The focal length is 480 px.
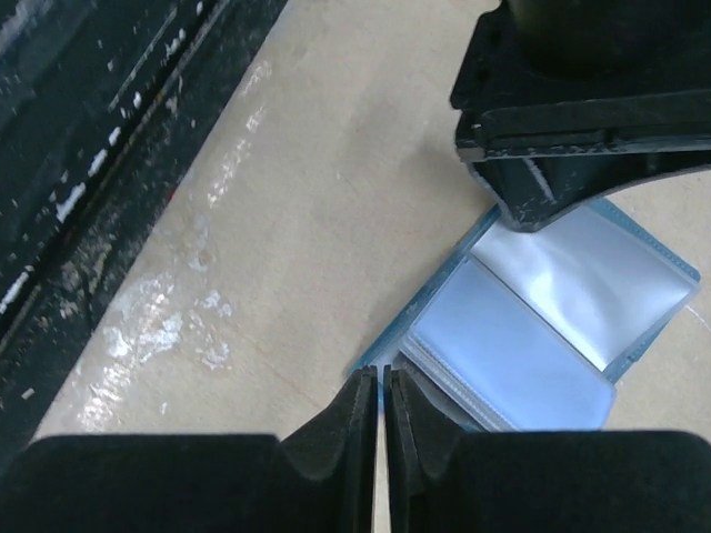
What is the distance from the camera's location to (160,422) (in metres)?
0.216

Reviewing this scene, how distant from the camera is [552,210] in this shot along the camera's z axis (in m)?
0.205

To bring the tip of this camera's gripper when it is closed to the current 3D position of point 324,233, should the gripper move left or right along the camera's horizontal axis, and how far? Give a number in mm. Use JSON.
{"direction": "left", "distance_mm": 22}

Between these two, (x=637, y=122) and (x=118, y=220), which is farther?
(x=118, y=220)

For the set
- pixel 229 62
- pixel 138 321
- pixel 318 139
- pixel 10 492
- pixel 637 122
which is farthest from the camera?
pixel 229 62

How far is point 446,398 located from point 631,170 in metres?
0.114

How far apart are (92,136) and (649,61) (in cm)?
22.9

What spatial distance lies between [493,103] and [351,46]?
0.138 metres

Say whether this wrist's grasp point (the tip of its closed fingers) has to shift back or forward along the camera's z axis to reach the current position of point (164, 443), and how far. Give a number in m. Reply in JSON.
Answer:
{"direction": "back", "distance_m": 0.112}

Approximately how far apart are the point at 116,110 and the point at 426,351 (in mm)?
184

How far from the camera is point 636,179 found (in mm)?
162

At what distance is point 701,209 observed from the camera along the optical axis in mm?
256

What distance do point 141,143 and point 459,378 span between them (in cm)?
19.6

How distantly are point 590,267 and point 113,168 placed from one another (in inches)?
9.55

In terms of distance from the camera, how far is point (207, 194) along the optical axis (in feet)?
0.774

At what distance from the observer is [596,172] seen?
17.8 centimetres

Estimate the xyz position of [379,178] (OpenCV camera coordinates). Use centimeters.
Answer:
(1.3, -4.5, 24.4)

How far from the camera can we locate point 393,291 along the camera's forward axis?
0.234 metres

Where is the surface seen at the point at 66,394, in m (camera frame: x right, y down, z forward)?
(-0.125, 0.056, 0.216)

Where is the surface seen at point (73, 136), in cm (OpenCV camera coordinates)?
(-13.0, -6.1, 23.2)

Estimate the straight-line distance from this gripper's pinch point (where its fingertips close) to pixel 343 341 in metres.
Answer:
0.084

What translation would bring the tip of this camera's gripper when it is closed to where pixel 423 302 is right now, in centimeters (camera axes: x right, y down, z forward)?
(2.3, -2.2, 6.6)

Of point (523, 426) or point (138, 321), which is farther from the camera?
point (138, 321)

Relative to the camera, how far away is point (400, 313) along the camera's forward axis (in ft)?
0.753

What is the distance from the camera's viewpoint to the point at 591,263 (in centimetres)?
23.3

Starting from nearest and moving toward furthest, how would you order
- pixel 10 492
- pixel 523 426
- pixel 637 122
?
pixel 10 492
pixel 637 122
pixel 523 426

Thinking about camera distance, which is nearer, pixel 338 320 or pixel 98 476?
pixel 98 476
